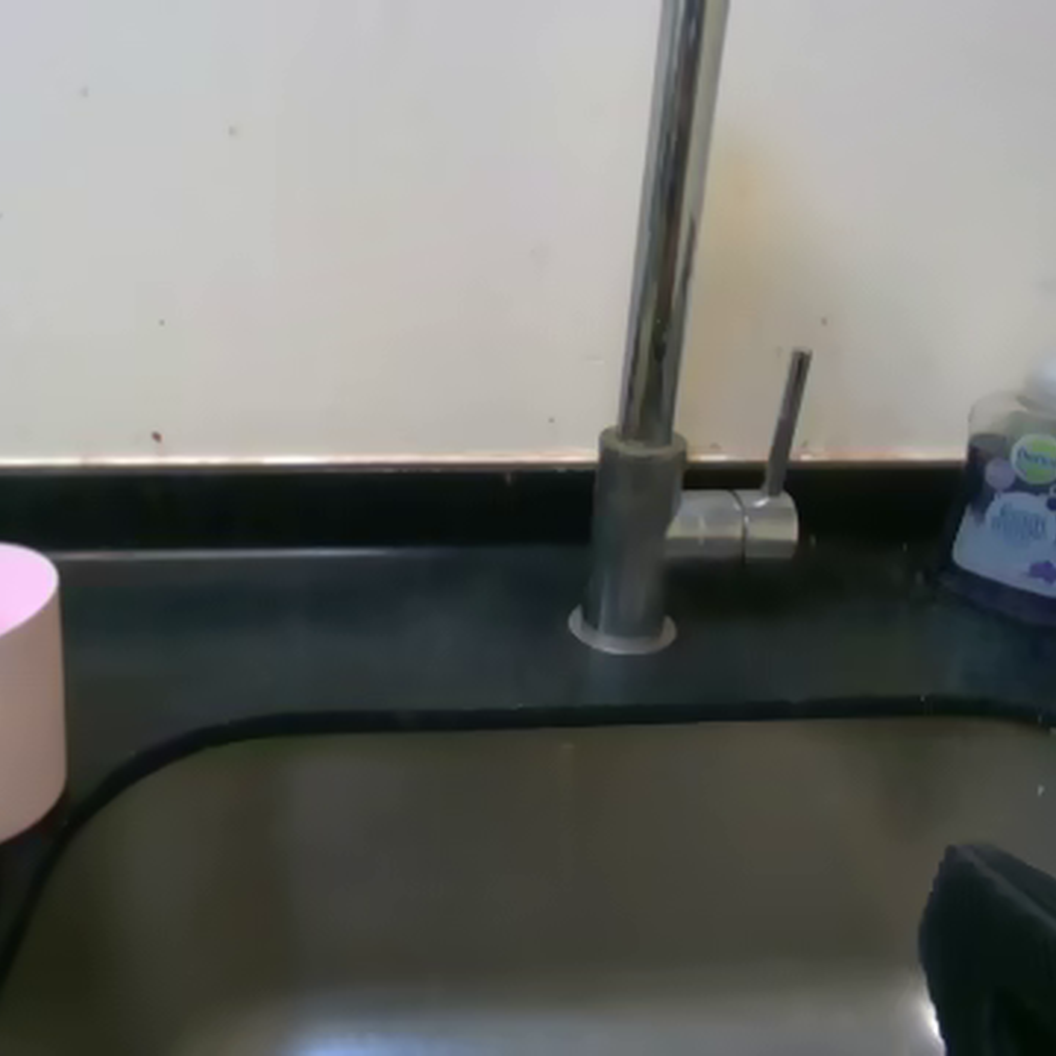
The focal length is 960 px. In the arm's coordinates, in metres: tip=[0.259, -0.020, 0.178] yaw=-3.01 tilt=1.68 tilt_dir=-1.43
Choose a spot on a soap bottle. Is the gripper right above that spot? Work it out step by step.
Soap bottle: pixel (1051, 482)
Spot straight below the gripper: below the picture
Gap right in the picture ≈ 0.229 m
Gap up in the picture ≈ 0.322 m
Picture right, in the arm's axes = (cos(yaw), sin(yaw)) = (cos(-3.01), sin(-3.01)) = (-0.991, -0.131)
Picture up, in the arm's axes = (-sin(yaw), cos(yaw)) = (0.131, -0.991)
Move = gap right × picture right + gap up × picture up = 0.229 × (-0.991, -0.131) + 0.322 × (0.131, -0.991) = (-0.185, -0.349) m
Goal = tip + move = (0.259, -0.020) + (-0.185, -0.349) = (0.074, -0.369) m
Length of the move = √((-0.185)² + (-0.349)²) = 0.395 m
Lined up (within 0.02 m)? 0.395 ≥ 0.02, so no
